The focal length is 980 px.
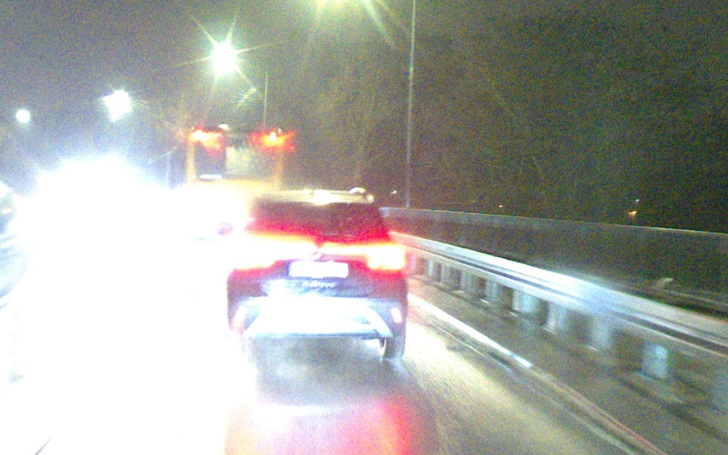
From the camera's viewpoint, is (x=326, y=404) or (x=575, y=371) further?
(x=575, y=371)

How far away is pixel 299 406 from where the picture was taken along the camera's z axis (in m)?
7.05

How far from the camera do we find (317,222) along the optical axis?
8.25 m

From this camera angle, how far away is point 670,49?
34.0m

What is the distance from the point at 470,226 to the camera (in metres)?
24.4

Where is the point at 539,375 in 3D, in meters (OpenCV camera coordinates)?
(1.46, 1.16, 8.20)

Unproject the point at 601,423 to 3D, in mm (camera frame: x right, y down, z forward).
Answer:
(1585, 1241, 6610)

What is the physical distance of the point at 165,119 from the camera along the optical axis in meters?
58.0

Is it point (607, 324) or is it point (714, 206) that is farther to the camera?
point (714, 206)

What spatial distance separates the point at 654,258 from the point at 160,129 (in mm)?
46900

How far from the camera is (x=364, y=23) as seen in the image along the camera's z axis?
38.4 metres

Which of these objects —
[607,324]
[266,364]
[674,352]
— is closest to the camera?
[674,352]

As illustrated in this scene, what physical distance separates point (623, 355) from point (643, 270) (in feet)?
20.8

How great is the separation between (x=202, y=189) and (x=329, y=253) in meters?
16.6

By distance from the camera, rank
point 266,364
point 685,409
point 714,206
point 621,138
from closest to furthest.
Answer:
point 685,409
point 266,364
point 714,206
point 621,138

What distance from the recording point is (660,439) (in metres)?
6.18

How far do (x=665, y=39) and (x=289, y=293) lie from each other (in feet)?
92.0

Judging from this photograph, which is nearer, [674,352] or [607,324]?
[674,352]

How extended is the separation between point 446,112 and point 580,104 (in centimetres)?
479

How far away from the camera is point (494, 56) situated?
32.2 metres

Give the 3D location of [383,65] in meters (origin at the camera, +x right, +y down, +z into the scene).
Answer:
(0.77, -6.24, 39.55)

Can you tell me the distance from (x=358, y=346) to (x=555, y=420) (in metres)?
2.02

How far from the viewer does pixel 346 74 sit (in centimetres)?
3831
